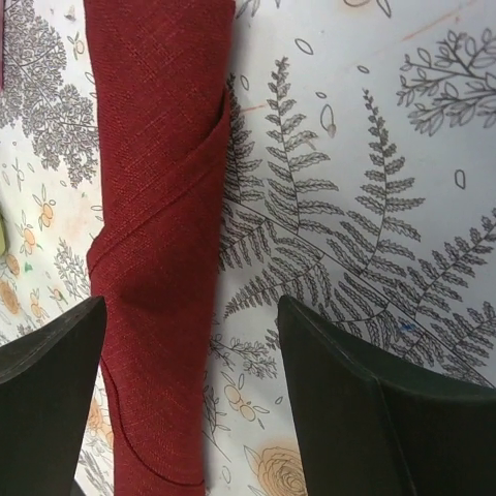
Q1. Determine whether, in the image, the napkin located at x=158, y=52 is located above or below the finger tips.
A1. above

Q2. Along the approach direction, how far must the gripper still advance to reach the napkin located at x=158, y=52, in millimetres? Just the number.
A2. 46

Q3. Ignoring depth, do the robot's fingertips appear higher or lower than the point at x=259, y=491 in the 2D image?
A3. higher

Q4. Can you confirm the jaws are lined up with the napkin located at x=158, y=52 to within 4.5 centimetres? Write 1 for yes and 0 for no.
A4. 0

